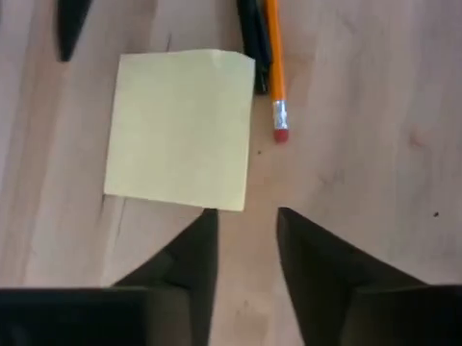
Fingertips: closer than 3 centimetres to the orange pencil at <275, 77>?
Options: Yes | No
No
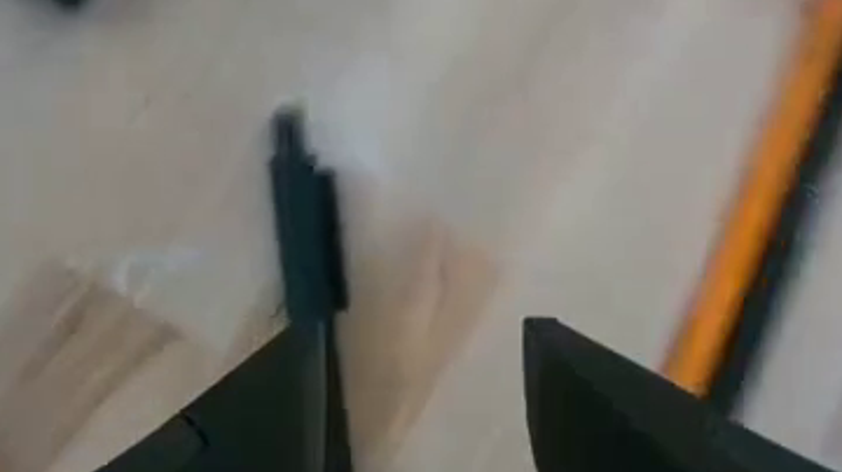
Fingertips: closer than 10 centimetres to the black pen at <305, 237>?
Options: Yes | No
Yes
